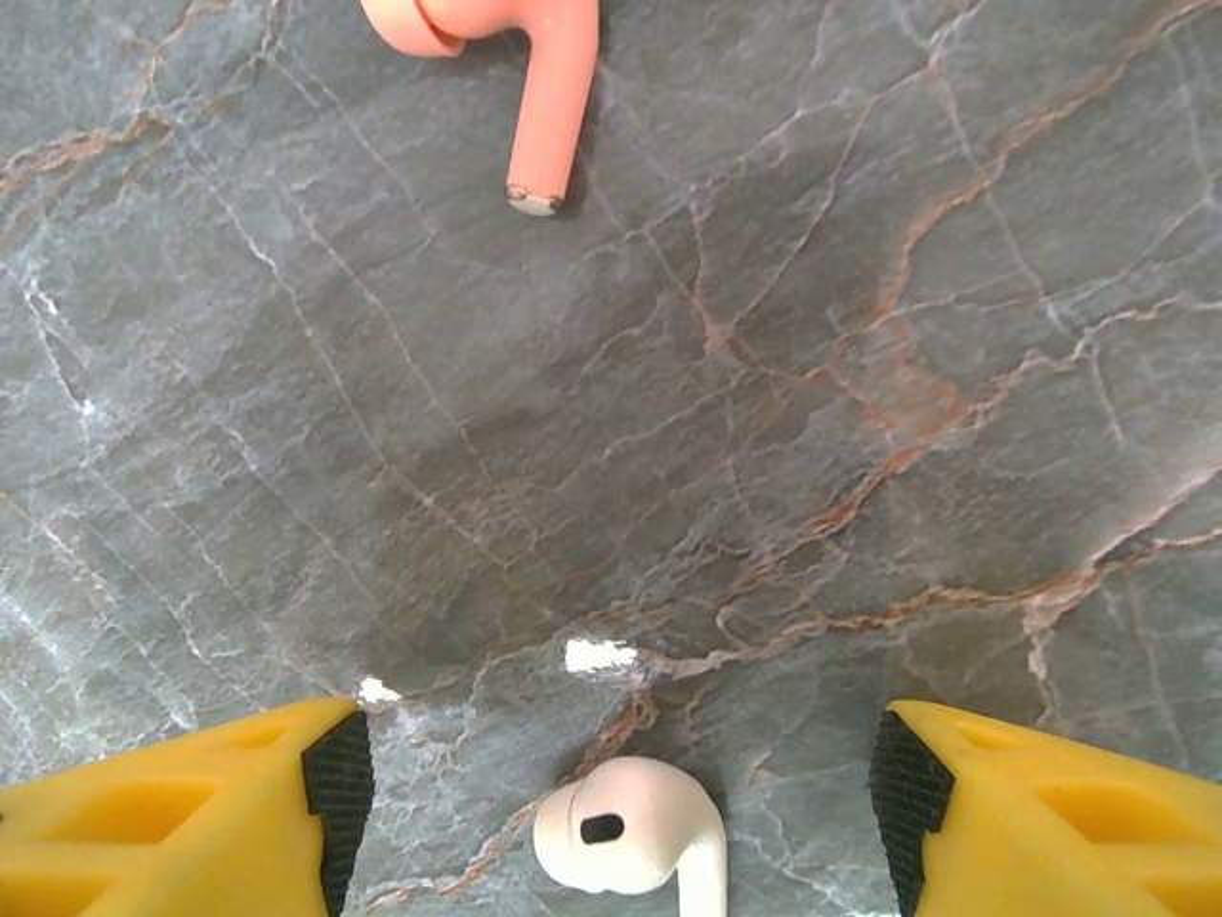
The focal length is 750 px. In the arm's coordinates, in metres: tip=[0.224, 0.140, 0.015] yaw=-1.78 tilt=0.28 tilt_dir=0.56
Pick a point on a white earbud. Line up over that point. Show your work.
White earbud: at (621, 831)
Going straight down, the gripper lands at: (621, 733)
Gap right in the picture ≈ 0.002 m
Gap up in the picture ≈ -0.007 m
Picture right, in the arm's axes = (cos(yaw), sin(yaw)) = (cos(-1.78), sin(-1.78)) = (-0.208, -0.978)
Picture up, in the arm's axes = (-sin(yaw), cos(yaw)) = (0.978, -0.208)
Move = gap right × picture right + gap up × picture up = 0.002 × (-0.208, -0.978) + (-0.007) × (0.978, -0.208) = (-0.007, 0.000) m
Goal = tip + move = (0.224, 0.140) + (-0.007, 0.000) = (0.217, 0.140) m
Length of the move = √((-0.007)² + 0.000²) = 0.007 m
Lined up to begin with (within 0.02 m)? 0.007 < 0.02, so yes
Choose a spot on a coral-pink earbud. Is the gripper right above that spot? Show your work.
Coral-pink earbud: at (556, 96)
Going straight down, the gripper lands at: (621, 733)
Gap right in the picture ≈ -0.005 m
Gap up in the picture ≈ 0.073 m
Picture right, in the arm's axes = (cos(yaw), sin(yaw)) = (cos(-1.78), sin(-1.78)) = (-0.208, -0.978)
Picture up, in the arm's axes = (-sin(yaw), cos(yaw)) = (0.978, -0.208)
Move = gap right × picture right + gap up × picture up = -0.005 × (-0.208, -0.978) + 0.073 × (0.978, -0.208) = (0.072, -0.010) m
Goal = tip + move = (0.224, 0.140) + (0.072, -0.010) = (0.296, 0.130) m
Length of the move = √(0.072² + (-0.010)²) = 0.073 m
Lined up (within 0.02 m)? 0.073 ≥ 0.02, so no
